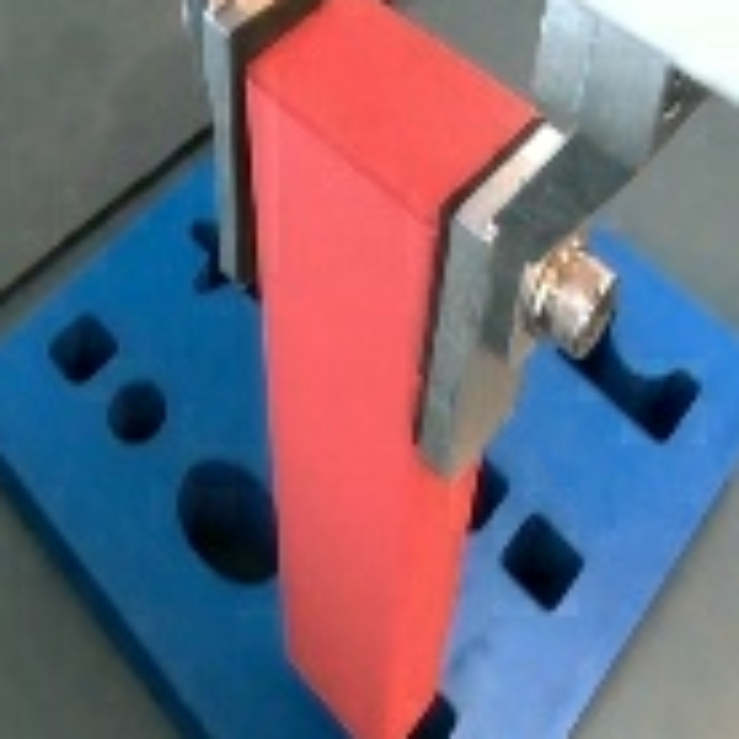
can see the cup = 0
3D distance between the point at (13, 666) and the point at (597, 495) = 22.8 centimeters
pixel of the blue board = (174, 607)
sensor-to-point at (350, 265) distance = 13.5 centimeters
